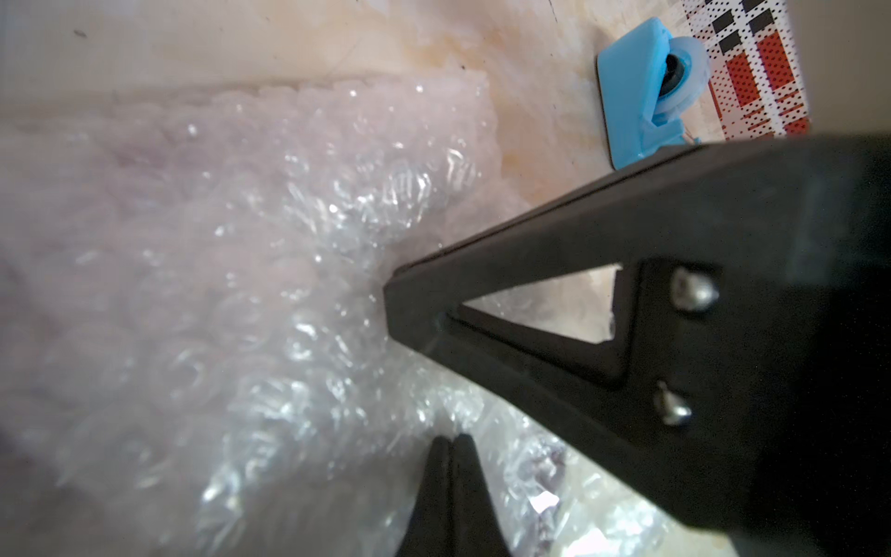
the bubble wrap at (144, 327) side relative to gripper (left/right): Left
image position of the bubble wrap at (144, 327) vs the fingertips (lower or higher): Higher
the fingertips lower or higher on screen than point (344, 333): Lower
